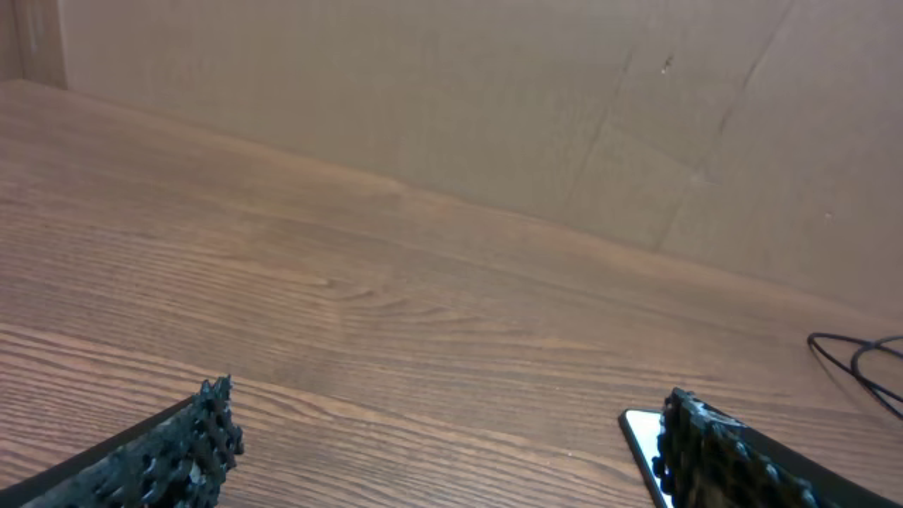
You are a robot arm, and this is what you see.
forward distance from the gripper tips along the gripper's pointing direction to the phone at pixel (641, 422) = 18 cm
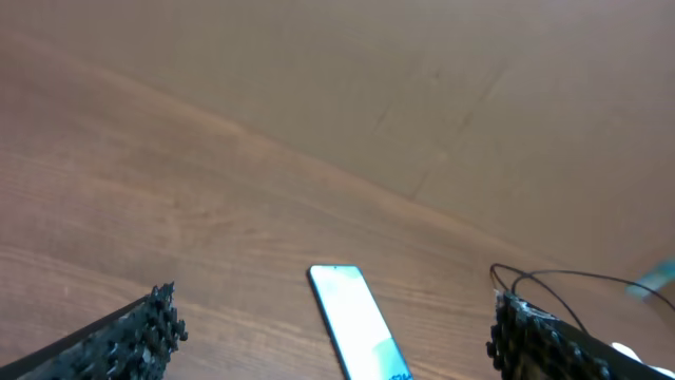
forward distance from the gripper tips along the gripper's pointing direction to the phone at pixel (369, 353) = 17 cm
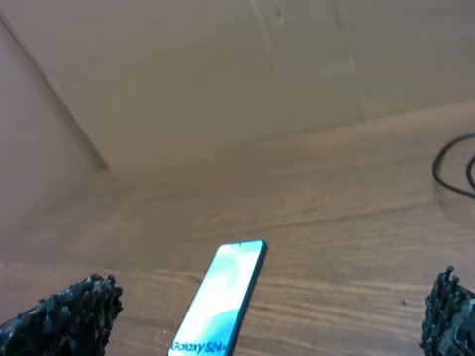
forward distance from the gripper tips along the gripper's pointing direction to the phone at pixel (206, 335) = 16 cm
